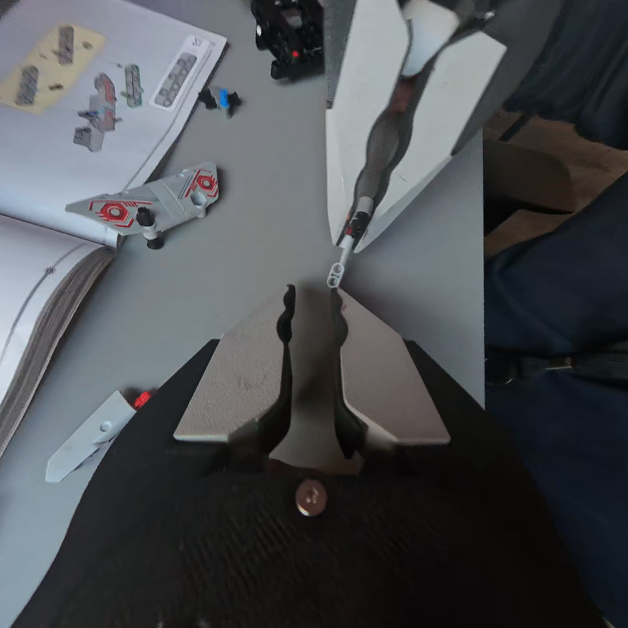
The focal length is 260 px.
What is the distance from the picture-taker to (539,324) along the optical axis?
215mm

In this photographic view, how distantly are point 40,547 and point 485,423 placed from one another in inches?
6.82

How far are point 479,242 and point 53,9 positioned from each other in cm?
34.6

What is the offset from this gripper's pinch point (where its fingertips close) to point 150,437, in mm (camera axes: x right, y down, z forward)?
(-39, 45, -89)

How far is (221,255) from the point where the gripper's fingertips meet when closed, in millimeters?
60

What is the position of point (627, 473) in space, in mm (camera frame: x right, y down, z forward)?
(180, 91, 151)

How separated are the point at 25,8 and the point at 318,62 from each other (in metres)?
0.200

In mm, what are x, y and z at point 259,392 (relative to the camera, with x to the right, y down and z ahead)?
(-15, 23, 75)

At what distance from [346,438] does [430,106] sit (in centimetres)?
14.1

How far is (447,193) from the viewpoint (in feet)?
0.704

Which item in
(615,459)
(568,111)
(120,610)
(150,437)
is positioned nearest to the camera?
(120,610)

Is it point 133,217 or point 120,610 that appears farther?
point 133,217

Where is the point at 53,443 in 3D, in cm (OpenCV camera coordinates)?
(-11.6, 5.8, 11.7)

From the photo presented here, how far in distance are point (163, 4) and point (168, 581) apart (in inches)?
13.48

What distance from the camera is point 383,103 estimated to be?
118 mm

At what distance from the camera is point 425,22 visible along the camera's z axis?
11.9 centimetres

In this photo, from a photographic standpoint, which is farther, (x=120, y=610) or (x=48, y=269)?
(x=48, y=269)

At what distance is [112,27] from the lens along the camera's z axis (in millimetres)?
188

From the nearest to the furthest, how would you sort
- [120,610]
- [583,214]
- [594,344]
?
[120,610] < [594,344] < [583,214]

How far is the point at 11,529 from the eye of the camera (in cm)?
10.7

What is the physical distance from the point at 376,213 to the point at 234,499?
133 millimetres

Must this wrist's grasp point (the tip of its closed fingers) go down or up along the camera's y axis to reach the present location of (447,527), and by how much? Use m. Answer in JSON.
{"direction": "down", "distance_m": 0.052}

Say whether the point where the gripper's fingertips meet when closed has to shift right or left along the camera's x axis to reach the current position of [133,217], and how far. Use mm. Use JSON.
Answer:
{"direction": "left", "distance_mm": 91}

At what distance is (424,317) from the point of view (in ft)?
0.579

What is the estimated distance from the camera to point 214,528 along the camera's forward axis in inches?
1.81

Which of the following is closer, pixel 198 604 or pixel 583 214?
pixel 198 604

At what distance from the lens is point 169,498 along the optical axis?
0.050m
